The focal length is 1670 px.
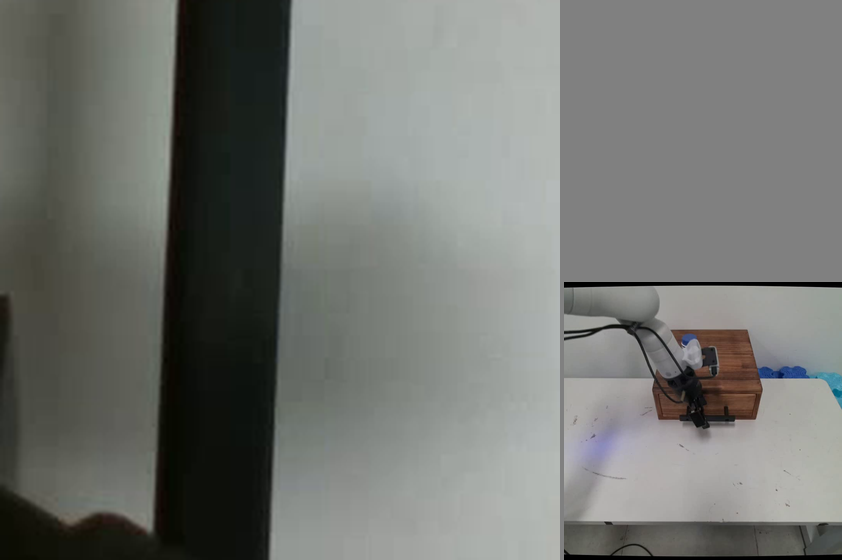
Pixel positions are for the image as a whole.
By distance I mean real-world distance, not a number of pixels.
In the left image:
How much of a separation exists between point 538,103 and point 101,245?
0.07m

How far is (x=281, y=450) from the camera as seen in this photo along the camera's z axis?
279 millimetres

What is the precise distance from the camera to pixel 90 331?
275mm

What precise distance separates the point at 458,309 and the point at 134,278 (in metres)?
0.05

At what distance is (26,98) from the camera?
27.3 centimetres

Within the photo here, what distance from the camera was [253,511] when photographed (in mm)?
219

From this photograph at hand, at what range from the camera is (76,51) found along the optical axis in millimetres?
273

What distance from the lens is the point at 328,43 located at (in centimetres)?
27.6

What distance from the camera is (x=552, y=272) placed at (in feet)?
0.92

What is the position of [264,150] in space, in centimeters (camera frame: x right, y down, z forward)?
(-0.2, -1.6, 21.4)

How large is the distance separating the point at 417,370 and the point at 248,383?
0.07 metres

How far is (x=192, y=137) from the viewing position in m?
0.21

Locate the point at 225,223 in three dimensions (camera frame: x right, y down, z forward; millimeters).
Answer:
(-7, -7, 214)

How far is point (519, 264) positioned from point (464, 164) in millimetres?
19
